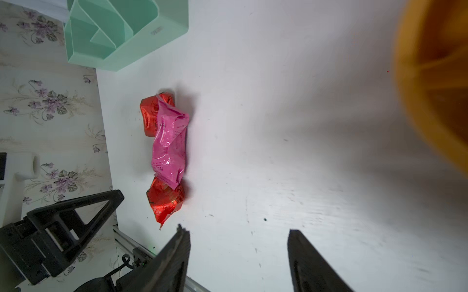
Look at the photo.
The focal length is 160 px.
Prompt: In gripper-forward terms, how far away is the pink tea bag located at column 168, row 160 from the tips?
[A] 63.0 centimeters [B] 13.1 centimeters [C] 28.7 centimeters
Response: B

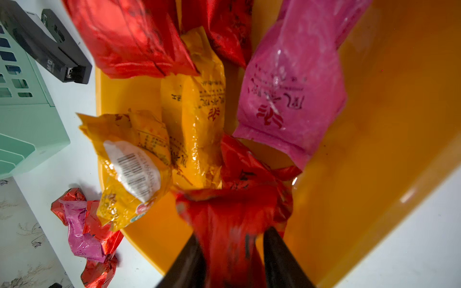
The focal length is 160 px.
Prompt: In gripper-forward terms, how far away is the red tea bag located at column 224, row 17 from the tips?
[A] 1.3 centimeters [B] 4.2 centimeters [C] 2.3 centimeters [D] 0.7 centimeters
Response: B

